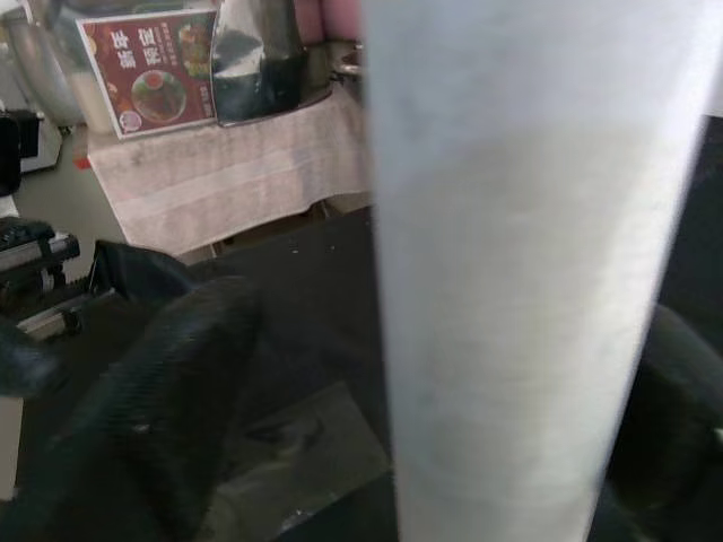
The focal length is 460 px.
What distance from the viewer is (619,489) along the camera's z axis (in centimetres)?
7.0

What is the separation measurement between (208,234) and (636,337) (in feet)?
2.583

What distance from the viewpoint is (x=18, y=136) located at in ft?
0.699

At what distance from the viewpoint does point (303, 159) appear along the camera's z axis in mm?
837

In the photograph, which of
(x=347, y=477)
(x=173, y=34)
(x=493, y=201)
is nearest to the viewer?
(x=493, y=201)

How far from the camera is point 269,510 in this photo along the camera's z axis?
20.1 centimetres

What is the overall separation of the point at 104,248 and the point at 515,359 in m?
0.234

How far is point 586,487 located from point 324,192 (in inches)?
33.23

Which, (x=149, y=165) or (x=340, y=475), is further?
(x=149, y=165)

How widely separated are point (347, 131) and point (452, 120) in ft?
2.789

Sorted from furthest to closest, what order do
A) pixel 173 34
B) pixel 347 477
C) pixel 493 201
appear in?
pixel 173 34 > pixel 347 477 > pixel 493 201

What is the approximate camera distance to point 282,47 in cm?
74.1

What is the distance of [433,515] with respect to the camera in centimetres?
7.5

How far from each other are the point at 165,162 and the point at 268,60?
0.231 metres

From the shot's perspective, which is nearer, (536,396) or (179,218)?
(536,396)

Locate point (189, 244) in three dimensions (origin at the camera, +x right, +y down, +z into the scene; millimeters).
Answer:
(-292, -39, 774)

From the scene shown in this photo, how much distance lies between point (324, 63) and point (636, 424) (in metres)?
0.856

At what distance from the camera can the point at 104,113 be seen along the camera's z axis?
678 millimetres

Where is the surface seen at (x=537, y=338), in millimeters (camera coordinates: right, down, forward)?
(22, 9, 58)

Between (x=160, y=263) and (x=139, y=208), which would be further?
(x=139, y=208)

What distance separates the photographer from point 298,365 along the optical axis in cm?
28.1

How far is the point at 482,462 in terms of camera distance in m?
0.066

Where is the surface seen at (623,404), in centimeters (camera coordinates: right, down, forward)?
(3.9, 2.0, 6.8)
